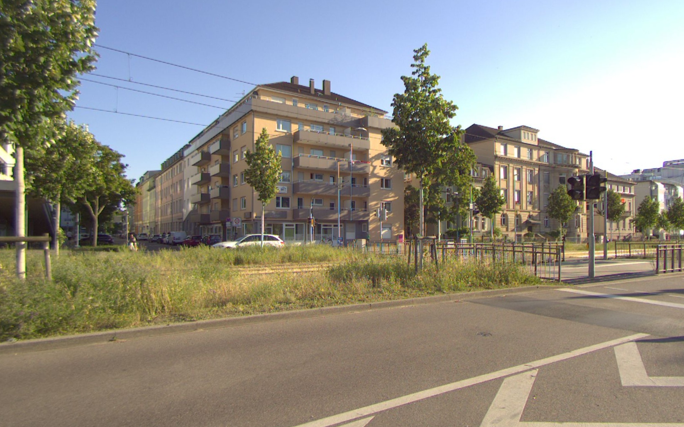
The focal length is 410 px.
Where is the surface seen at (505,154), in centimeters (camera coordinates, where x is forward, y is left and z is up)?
(6634, -2656, 914)

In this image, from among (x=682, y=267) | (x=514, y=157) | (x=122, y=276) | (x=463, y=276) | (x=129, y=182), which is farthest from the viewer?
(x=514, y=157)

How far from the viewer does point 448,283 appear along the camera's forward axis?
955 centimetres

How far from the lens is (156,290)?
678 cm

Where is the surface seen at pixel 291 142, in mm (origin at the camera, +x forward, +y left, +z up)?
(45937, 5646, 7606)

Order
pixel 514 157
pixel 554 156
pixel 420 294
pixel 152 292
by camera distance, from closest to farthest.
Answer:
1. pixel 152 292
2. pixel 420 294
3. pixel 514 157
4. pixel 554 156

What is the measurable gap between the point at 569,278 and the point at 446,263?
11.6 feet

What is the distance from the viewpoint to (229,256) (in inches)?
716

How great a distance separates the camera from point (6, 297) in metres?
5.75

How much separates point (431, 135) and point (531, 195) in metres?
66.2

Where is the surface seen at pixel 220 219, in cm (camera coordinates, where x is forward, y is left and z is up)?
(5307, 1576, -77)

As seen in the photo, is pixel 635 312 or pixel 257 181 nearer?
pixel 635 312

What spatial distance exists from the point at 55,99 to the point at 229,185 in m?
43.8

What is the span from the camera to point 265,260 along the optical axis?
62.9 ft

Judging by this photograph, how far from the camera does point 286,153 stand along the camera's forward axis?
150 ft

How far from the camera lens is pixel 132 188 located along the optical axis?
124 ft

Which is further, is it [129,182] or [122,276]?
[129,182]

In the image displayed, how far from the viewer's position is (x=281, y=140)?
148 feet

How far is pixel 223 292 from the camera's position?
8.06 meters

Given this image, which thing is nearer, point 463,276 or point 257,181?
point 463,276

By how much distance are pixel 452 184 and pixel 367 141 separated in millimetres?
17127

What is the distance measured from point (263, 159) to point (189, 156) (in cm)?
5112

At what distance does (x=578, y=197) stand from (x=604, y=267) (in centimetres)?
349
